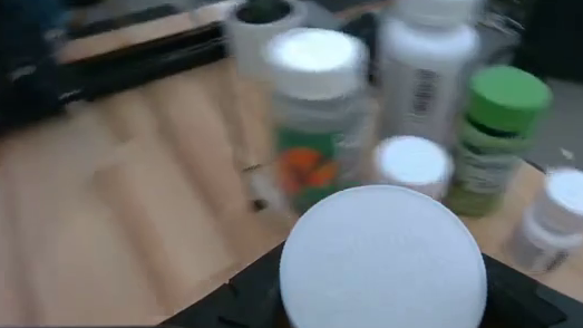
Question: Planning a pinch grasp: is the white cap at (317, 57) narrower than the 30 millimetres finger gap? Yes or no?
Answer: no

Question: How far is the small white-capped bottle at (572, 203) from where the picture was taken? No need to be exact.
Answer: I'd say 193 millimetres.

